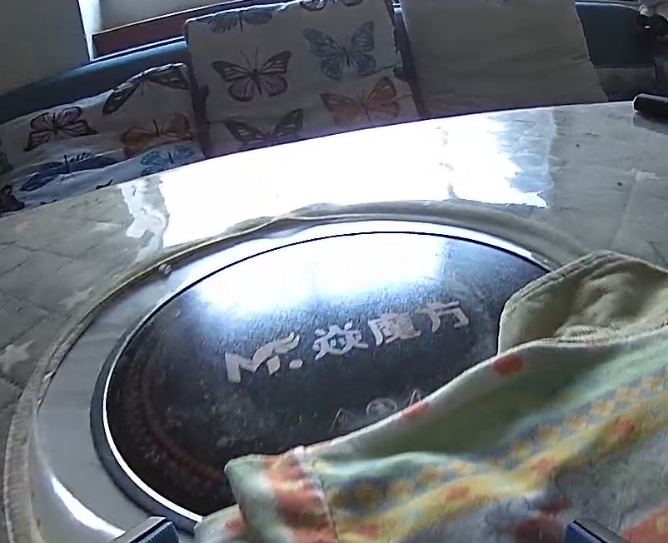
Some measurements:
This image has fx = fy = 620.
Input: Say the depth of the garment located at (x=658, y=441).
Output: about 15.9 cm
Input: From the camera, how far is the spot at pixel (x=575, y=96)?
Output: about 179.4 cm
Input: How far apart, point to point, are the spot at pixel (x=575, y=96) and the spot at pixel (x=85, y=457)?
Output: about 188.9 cm
